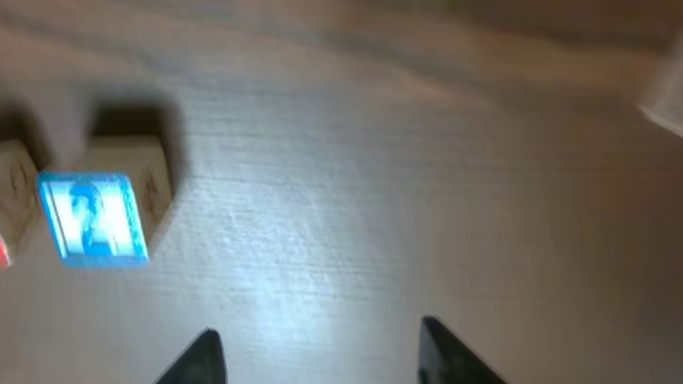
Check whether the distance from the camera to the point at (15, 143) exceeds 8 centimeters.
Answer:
Yes.
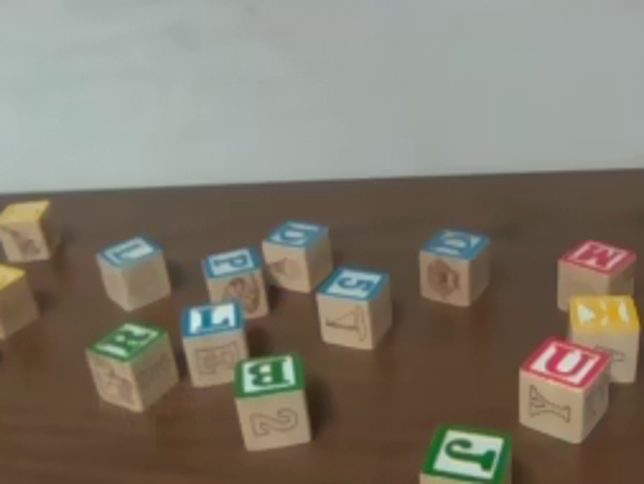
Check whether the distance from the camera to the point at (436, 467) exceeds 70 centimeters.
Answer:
No.
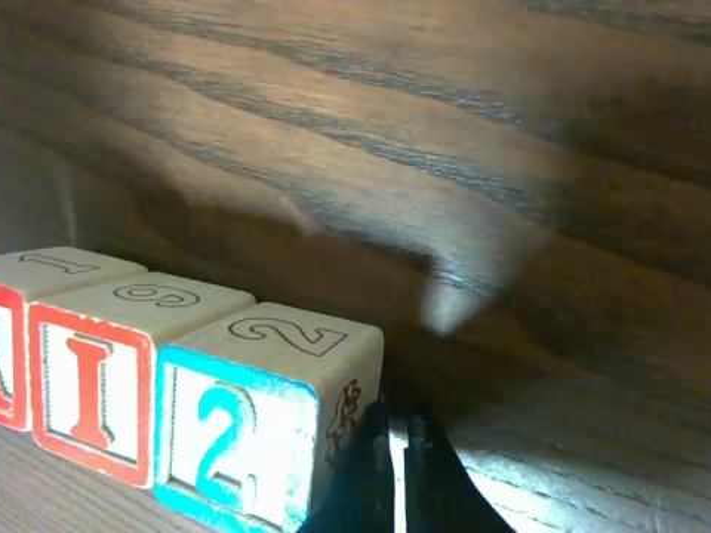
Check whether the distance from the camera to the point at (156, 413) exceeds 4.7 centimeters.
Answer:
Yes.
